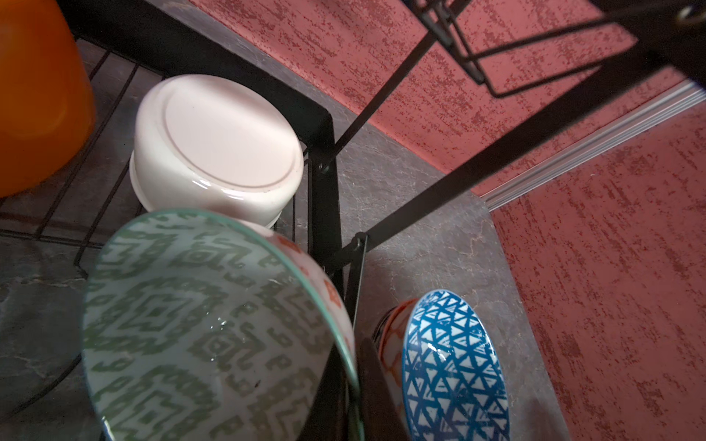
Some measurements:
What is the distance between the camera and the spot at x=519, y=422?
a. 9.0 centimetres
b. 17.3 centimetres
c. 64.0 centimetres
d. 33.3 centimetres
-> d. 33.3 centimetres
Determine whether the spot at x=626, y=240 is positioned farther from the camera than the spot at x=527, y=405.
a. Yes
b. No
-> a. Yes
Please compare the spot at x=467, y=143 and the spot at x=498, y=226 and say which is nearer to the camera.
a. the spot at x=498, y=226
b. the spot at x=467, y=143
-> b. the spot at x=467, y=143
Distance of the spot at x=330, y=65 from the lens?
a. 39.8 centimetres
b. 19.8 centimetres
-> a. 39.8 centimetres
